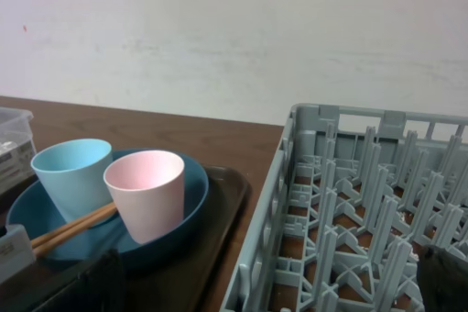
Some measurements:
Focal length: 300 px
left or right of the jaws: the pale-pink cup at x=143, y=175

left

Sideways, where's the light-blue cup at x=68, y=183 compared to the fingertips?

left 19.5 cm

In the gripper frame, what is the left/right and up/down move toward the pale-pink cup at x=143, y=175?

left 13.3 cm, down 7.5 cm

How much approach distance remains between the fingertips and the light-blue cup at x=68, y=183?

about 18.4 cm

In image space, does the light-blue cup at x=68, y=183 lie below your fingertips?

no

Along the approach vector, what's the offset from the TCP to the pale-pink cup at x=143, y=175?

about 21.6 cm

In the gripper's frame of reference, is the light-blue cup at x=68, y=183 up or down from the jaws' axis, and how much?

down 6.7 cm

